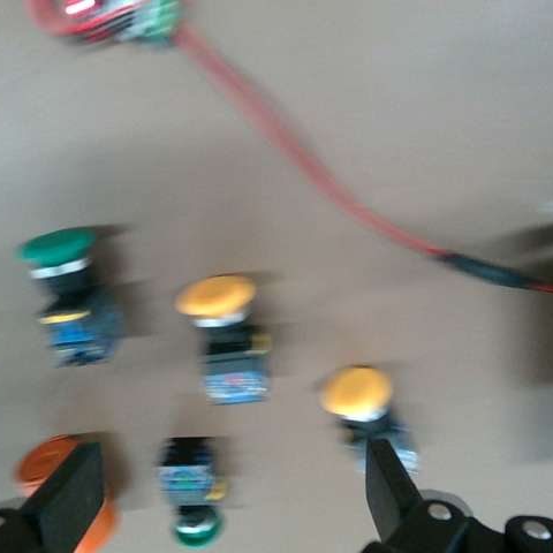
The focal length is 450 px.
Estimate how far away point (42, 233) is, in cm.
27.2
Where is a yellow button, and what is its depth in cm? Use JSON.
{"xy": [217, 296], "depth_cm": 25.9}
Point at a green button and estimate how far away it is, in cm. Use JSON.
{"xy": [62, 247], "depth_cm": 25.0}
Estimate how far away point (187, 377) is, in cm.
31.3
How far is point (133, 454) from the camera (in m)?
0.344
